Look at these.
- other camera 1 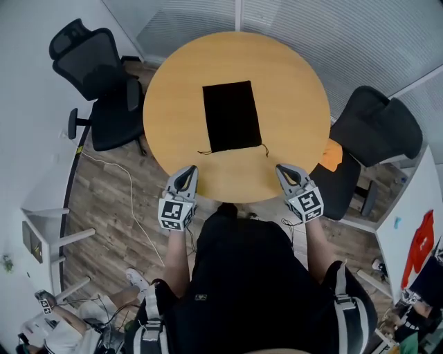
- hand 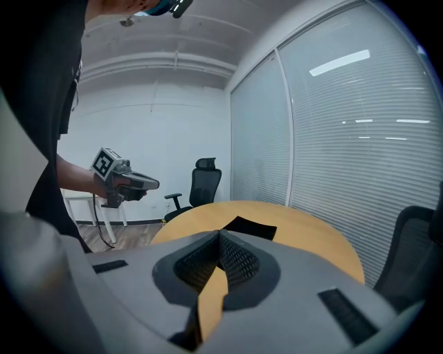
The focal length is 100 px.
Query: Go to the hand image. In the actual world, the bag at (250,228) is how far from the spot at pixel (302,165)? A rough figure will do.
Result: ~0.62 metres.
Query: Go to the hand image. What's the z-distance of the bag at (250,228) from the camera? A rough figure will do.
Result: ~0.53 metres.
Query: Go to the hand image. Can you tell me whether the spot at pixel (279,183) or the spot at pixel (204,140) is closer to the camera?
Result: The spot at pixel (279,183).
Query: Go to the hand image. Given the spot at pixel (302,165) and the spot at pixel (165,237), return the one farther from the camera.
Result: The spot at pixel (302,165).
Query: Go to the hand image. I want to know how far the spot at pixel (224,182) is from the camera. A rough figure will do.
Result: ~1.87 metres.
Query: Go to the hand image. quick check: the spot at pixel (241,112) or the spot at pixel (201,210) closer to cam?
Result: The spot at pixel (201,210).
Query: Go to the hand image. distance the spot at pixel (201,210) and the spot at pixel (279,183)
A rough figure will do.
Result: ~0.74 metres.
